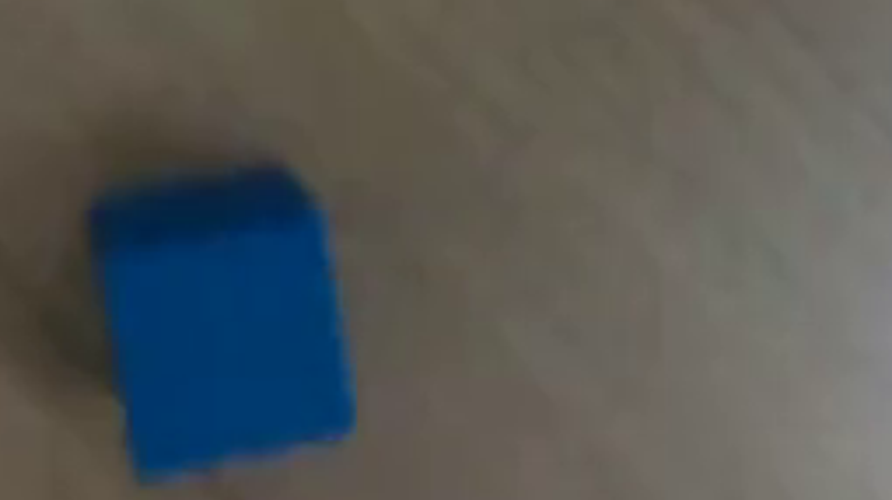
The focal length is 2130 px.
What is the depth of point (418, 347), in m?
0.26
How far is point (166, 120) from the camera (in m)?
0.26
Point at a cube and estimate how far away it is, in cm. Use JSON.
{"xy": [218, 281], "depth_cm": 23.3}
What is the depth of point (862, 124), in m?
0.27
